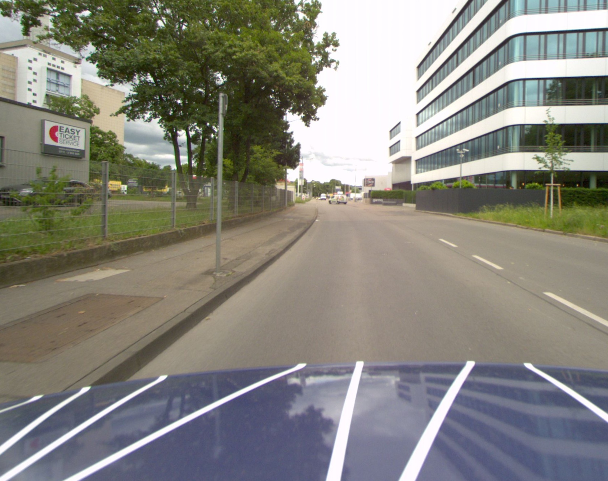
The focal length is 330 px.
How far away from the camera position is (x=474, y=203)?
20.6 m

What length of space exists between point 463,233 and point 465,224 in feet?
15.5

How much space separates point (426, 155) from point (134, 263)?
4181 cm

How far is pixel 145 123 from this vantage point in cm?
1330

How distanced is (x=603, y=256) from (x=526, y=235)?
439 centimetres

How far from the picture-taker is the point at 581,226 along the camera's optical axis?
33.2 feet

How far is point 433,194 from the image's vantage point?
25901 mm

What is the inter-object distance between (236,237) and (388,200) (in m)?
48.0

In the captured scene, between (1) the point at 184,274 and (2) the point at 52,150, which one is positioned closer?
(1) the point at 184,274

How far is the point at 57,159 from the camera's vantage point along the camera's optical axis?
22.2 metres

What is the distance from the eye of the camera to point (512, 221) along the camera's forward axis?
14.5 m

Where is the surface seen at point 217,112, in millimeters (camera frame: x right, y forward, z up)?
(-1444, 5802, 2230)

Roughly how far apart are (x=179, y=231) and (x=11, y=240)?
3580 millimetres

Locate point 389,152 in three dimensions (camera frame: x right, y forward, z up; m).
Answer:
(18.42, 65.27, 18.34)

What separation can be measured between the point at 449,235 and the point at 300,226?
23.5 feet

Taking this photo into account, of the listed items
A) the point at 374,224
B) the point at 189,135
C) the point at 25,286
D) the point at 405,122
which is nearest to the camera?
the point at 25,286

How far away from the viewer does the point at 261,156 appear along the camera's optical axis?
81.3 feet

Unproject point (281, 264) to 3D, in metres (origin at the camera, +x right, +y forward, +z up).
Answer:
(-0.46, 8.50, -0.57)

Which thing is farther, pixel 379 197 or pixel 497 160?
pixel 379 197

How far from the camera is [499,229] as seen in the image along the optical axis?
45.8 feet

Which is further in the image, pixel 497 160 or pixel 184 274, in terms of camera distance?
pixel 497 160

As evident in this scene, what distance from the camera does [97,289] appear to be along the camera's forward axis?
5864 millimetres

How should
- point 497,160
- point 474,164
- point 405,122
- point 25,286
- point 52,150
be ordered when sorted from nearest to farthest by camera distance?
point 25,286 < point 52,150 < point 497,160 < point 474,164 < point 405,122
